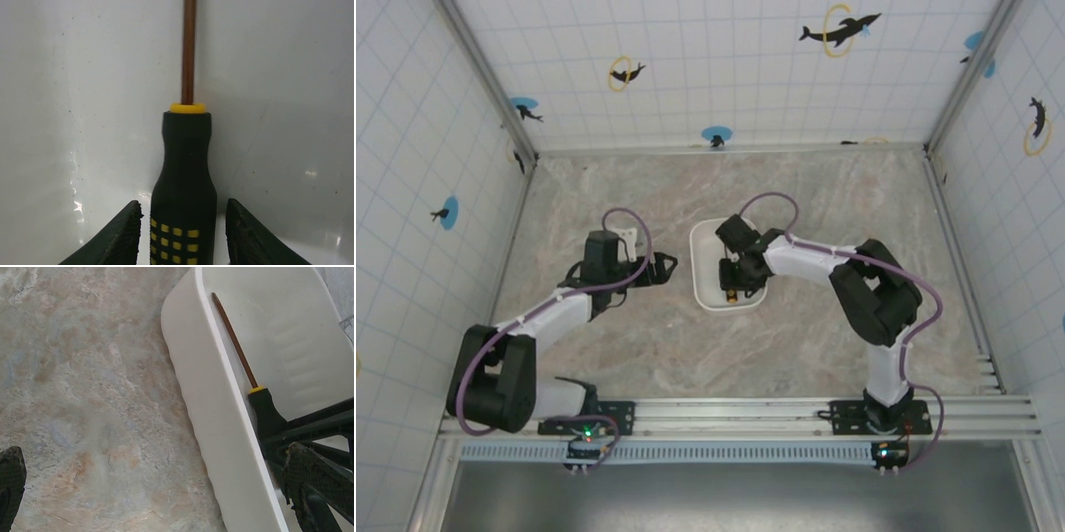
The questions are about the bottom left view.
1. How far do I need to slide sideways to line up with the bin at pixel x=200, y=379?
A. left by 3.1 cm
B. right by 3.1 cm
B
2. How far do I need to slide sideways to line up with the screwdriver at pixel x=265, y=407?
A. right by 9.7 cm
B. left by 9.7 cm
A
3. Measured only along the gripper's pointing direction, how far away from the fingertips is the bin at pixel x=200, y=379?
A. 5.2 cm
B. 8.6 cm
B
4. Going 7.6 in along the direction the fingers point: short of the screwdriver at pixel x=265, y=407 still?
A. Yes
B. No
B
